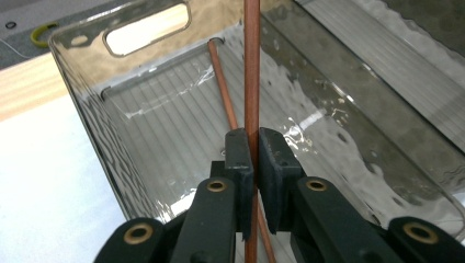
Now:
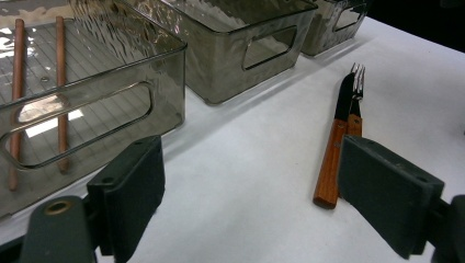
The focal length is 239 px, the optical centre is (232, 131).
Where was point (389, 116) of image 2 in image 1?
out of view
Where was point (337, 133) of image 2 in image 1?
out of view
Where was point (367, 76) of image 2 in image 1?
out of view
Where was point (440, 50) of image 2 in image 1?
out of view
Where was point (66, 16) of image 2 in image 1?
[215, 37]
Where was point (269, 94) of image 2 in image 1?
out of view
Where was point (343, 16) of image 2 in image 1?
out of view
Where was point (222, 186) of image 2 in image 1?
out of view
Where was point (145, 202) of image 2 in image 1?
on the gripper
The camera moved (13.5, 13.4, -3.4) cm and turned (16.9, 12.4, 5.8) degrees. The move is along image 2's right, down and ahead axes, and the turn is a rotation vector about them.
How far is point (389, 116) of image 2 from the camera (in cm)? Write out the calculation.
Same point in image 1: out of view, so can't triangulate
Depth by eye ≈ 27.1 cm
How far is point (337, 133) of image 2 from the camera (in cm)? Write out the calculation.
Same point in image 1: out of view, so can't triangulate
Depth by eye ≈ 22.2 cm
